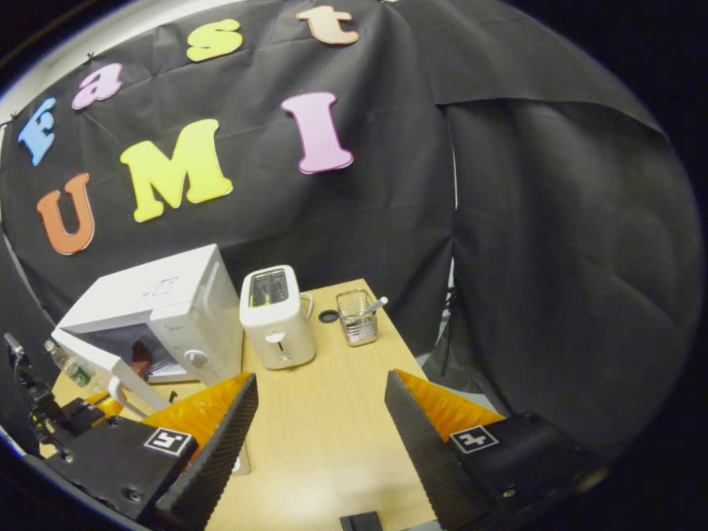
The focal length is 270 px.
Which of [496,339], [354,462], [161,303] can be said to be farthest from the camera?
[496,339]

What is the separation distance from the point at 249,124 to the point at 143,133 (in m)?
0.376

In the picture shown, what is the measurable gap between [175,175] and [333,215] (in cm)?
53.9

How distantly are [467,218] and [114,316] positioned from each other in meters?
1.047

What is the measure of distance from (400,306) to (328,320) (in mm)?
451

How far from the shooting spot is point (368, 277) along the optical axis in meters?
0.923

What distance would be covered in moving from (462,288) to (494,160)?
597mm

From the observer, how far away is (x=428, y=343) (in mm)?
1230

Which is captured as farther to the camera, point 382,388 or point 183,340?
point 382,388

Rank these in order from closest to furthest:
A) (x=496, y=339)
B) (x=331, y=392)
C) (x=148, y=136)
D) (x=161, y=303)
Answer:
(x=161, y=303) → (x=331, y=392) → (x=148, y=136) → (x=496, y=339)

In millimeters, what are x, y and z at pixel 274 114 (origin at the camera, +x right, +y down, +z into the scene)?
(-220, -530, 635)

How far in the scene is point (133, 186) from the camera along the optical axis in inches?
22.61

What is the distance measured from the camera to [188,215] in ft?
2.239

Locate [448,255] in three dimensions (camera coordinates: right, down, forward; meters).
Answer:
(0.380, -0.048, 0.982)

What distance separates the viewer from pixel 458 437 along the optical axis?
0.217 ft

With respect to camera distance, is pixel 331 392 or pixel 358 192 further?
pixel 358 192

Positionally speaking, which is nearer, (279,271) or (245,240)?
(279,271)

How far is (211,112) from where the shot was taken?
0.577 metres

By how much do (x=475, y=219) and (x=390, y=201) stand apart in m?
0.309

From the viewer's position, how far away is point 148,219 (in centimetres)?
64.0

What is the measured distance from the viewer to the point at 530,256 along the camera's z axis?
64.2 centimetres

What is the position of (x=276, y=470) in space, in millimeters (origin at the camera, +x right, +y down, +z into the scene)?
(-107, 379, 275)

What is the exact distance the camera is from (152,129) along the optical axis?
0.526 m
